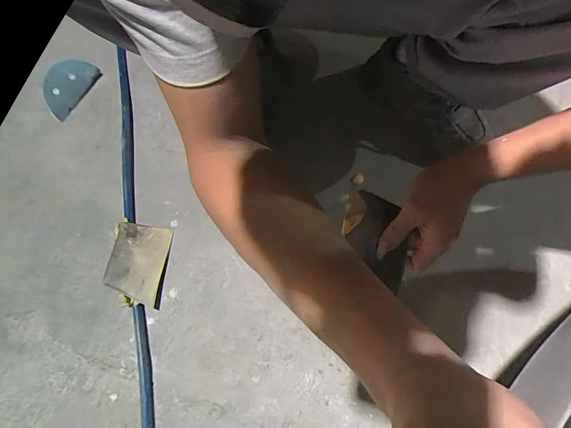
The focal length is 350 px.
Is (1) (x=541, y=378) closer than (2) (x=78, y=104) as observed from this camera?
Yes

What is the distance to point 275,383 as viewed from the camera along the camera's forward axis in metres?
0.446

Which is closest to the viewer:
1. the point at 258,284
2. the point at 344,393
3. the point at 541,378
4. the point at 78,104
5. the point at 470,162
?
the point at 541,378

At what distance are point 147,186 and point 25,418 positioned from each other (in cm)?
34.1

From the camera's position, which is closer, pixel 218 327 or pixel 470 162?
pixel 470 162

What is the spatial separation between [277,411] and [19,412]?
12.55 inches

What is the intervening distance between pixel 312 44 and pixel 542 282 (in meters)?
0.552

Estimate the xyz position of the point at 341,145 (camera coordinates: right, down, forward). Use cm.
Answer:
(9.6, -11.8, 60.2)

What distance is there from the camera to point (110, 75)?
66.8cm

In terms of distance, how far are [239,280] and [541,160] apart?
0.379 metres

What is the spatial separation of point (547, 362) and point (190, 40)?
1.044 feet

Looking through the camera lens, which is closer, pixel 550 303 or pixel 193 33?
pixel 193 33

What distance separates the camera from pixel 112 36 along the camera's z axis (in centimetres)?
35.6

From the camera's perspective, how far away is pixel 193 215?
543 millimetres

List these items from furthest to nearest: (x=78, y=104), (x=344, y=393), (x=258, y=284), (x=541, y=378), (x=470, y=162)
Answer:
1. (x=78, y=104)
2. (x=258, y=284)
3. (x=344, y=393)
4. (x=470, y=162)
5. (x=541, y=378)

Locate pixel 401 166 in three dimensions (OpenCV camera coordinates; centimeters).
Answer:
(18.5, -7.5, 56.2)

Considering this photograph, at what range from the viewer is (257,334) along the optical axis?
47.0 centimetres

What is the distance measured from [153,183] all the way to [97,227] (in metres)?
0.114

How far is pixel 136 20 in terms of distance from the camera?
0.228 metres

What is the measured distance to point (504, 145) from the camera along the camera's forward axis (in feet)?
1.099

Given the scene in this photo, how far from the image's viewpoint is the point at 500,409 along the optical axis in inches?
5.13

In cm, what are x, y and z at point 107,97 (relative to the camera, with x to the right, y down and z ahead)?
(-33.2, -21.8, 65.6)

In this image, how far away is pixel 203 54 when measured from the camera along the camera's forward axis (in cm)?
23.9
